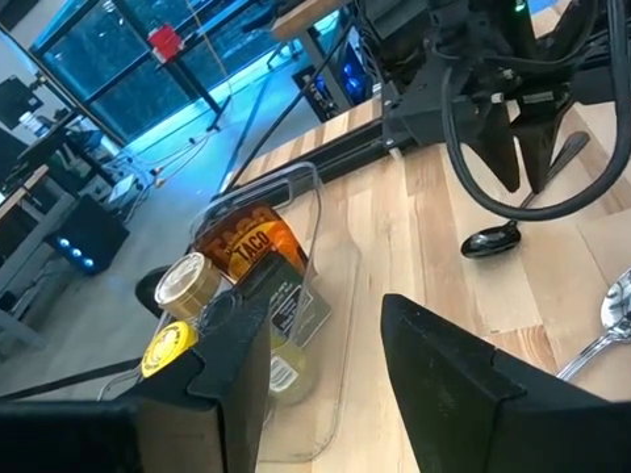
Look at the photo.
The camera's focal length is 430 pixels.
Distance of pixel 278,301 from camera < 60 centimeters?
Yep
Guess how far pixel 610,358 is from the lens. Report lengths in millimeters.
Roughly 258 millimeters
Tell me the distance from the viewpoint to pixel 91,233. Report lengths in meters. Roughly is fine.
Roughly 3.44 meters
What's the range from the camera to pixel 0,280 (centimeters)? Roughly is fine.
Roughly 298 centimeters
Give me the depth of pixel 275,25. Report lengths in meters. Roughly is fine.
Roughly 1.71 meters
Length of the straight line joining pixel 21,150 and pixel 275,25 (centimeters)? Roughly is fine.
Roughly 282 centimeters
